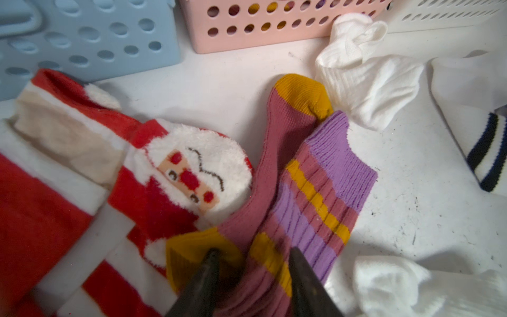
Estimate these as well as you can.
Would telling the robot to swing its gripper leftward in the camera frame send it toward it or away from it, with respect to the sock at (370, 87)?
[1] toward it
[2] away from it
[2]
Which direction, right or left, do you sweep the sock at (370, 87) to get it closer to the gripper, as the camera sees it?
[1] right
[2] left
[2]
